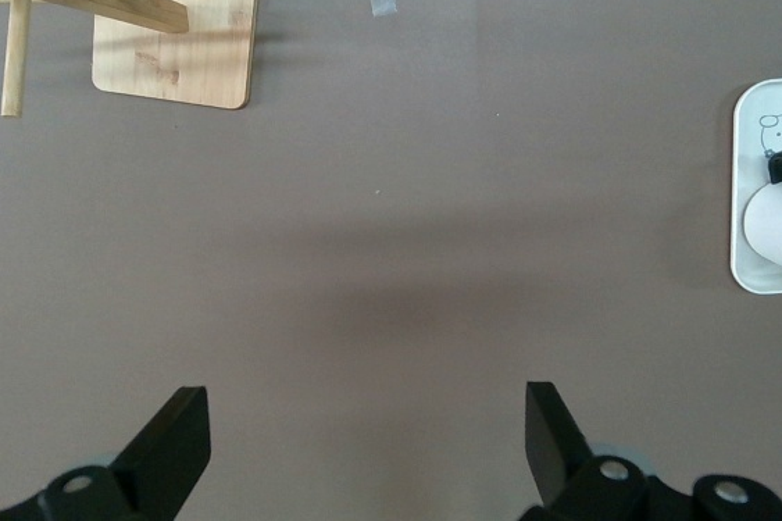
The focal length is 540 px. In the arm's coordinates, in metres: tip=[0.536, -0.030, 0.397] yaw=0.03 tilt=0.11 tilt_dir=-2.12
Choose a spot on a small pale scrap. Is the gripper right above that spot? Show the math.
Small pale scrap: at (382, 0)
Going straight down, the gripper lands at: (417, 184)
Error right in the picture ≈ -0.030 m
Error up in the picture ≈ 0.184 m
Picture right, in the arm's axes = (cos(yaw), sin(yaw)) = (cos(0.03), sin(0.03)) = (1.000, 0.030)
Picture up, in the arm's axes = (-sin(yaw), cos(yaw)) = (-0.030, 1.000)
Move = error right * picture right + error up * picture up = -0.030 * (1.000, 0.030) + 0.184 * (-0.030, 1.000) = (-0.036, 0.183) m
Goal = tip + move = (0.536, -0.030) + (-0.036, 0.183) = (0.500, 0.153) m
Distance to move = sqrt((-0.036)^2 + 0.183^2) = 0.187 m
Lined up (within 0.02 m)? 0.187 >= 0.02, so no
